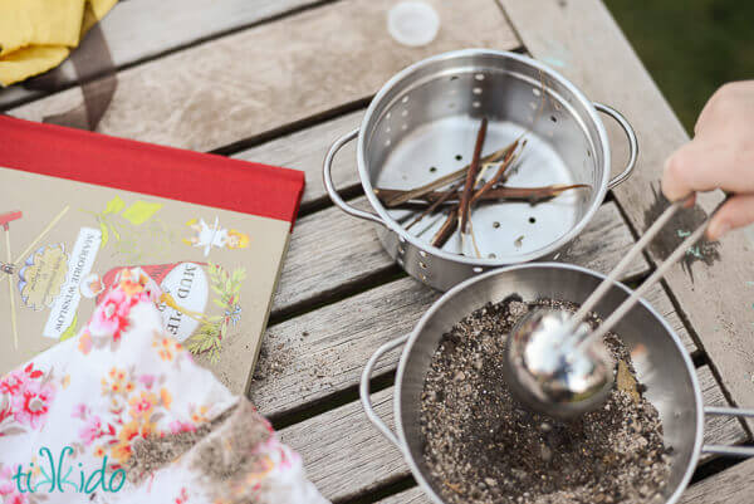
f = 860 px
Input: check: width of the bundle of sticks in colander < 5 centimetres? Reply YES or NO.
Output: NO
Input: Before I do anything, I need to know how wide the stainless steel pot at (x=444, y=145) is. Report lengths in cm. Round it.
Output: roughly 13 centimetres
Input: Quick check: width of the metal ladle in cm? Round it.
Output: roughly 5 centimetres
Input: Which has the larger depth value, the metal ladle or the stainless steel pot at (x=444, y=145)?
Output: the stainless steel pot
